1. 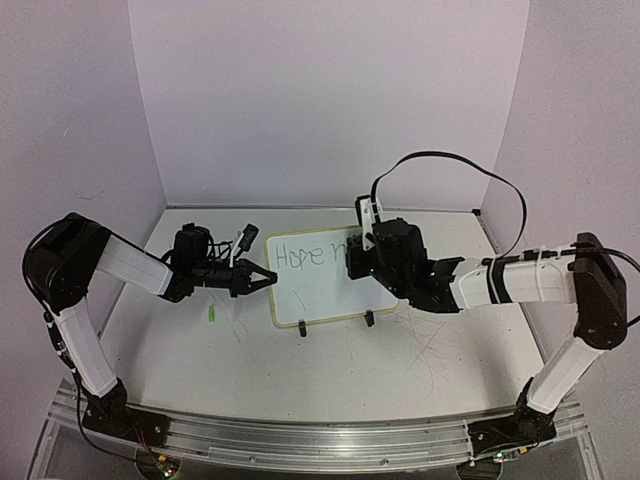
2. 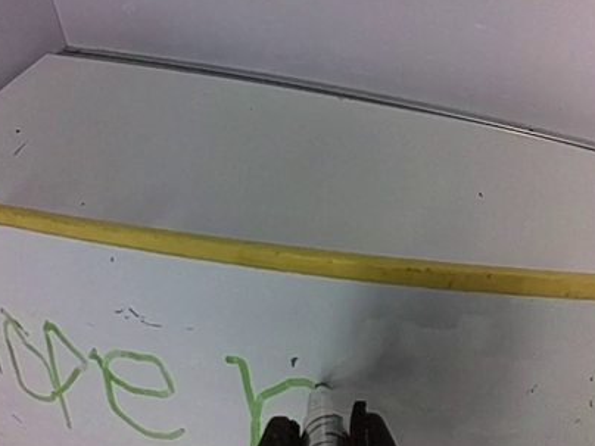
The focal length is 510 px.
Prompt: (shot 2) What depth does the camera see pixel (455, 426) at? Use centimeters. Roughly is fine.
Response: 14 centimeters

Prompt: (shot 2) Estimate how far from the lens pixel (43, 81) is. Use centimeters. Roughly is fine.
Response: 63 centimeters

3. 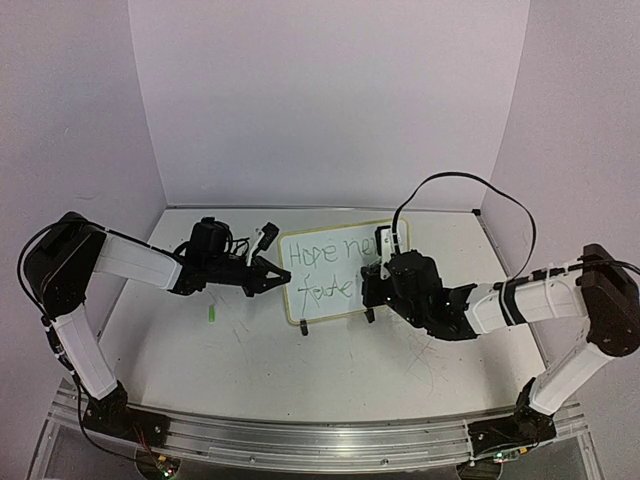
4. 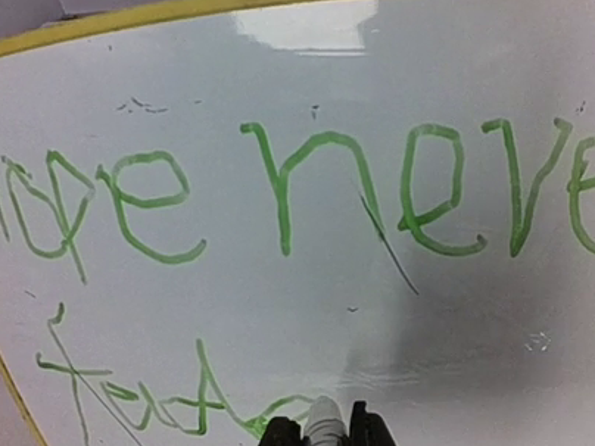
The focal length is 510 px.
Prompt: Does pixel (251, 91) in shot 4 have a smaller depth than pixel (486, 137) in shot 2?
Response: yes

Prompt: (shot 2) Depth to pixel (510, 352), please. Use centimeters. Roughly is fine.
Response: 13 centimeters

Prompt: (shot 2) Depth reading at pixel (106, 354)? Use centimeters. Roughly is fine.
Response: 16 centimeters

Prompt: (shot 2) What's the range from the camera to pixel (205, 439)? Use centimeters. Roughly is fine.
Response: 16 centimeters

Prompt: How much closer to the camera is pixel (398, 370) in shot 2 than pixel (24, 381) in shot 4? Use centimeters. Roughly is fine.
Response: 8 centimeters

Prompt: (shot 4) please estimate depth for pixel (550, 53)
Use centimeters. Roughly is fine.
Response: 12 centimeters

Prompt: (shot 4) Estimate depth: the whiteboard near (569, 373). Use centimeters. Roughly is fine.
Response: 15 centimeters

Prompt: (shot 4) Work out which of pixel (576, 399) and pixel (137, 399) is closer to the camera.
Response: pixel (576, 399)

